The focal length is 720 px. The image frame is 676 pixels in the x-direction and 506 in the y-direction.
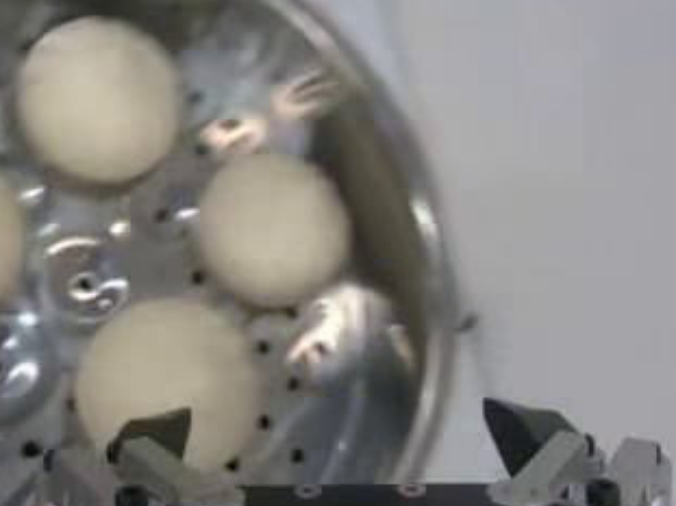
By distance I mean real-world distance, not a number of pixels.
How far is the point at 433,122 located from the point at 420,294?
0.37 metres

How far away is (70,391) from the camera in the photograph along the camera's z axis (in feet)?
0.95

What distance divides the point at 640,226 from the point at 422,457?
291 mm

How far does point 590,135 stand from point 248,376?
0.35 meters

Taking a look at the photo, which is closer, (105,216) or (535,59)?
(105,216)

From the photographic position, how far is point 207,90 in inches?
14.88

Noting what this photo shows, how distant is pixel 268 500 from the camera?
16.3 cm

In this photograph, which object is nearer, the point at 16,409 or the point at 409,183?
the point at 16,409

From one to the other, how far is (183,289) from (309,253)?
62 millimetres

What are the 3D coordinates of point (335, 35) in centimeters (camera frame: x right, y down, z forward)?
(-0.1, -10.5, 34.6)

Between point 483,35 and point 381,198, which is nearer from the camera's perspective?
point 381,198

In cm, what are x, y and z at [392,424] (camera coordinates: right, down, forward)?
(2.3, 7.3, 30.7)

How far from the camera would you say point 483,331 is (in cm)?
60.5

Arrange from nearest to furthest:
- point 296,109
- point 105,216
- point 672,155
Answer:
1. point 105,216
2. point 296,109
3. point 672,155

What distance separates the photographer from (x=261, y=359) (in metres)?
0.34

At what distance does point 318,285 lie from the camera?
1.087 feet

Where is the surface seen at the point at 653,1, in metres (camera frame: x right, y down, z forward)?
(0.210, -0.169, 0.485)

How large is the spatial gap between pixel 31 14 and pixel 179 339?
0.616ft

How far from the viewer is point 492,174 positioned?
1.975ft

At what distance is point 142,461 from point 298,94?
0.23 m

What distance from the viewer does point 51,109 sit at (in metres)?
0.30

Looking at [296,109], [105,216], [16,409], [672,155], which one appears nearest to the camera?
[16,409]

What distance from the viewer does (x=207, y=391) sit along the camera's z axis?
262 millimetres
